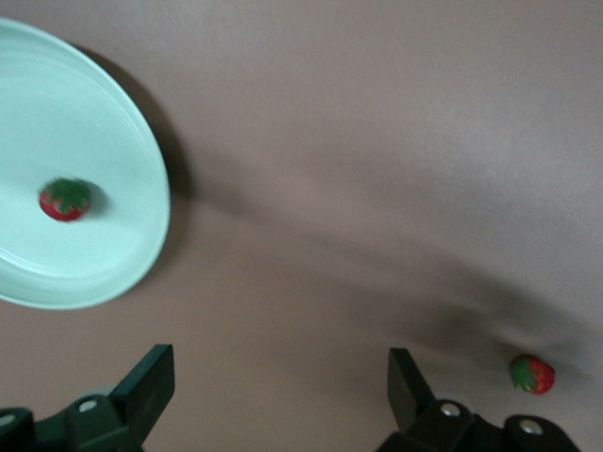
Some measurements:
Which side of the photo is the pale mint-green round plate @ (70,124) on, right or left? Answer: Left
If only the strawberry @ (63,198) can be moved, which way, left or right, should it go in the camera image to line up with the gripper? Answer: Right
